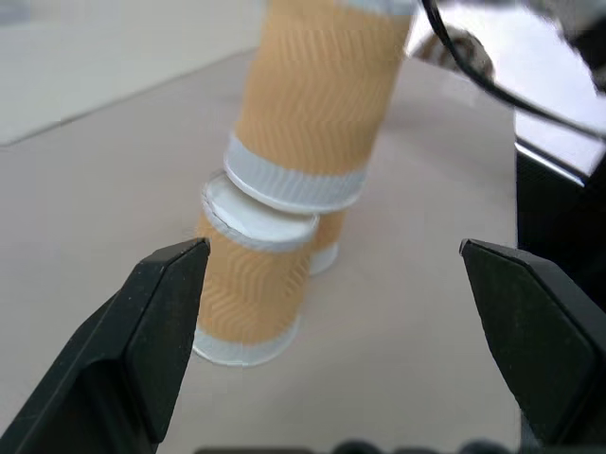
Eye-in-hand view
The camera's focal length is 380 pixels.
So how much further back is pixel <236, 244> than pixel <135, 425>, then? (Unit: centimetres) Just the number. 9.5
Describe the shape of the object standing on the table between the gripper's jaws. It is roughly cylindrical, with round ends.
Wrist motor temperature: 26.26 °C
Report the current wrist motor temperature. 26.26 °C
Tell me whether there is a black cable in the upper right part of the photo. Yes, a black cable runs across the upper right.
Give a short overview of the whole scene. Ridged tan and white cup-like objects are on a plain light-coloured surface, with one tilted above another. Two dark gripper jaws reach in from the left and right edges. A black cable and some blurry objects appear toward the upper right.
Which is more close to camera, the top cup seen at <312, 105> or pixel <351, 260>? top cup seen at <312, 105>
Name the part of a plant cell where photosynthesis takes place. Photosynthesis takes place in the chloroplasts.
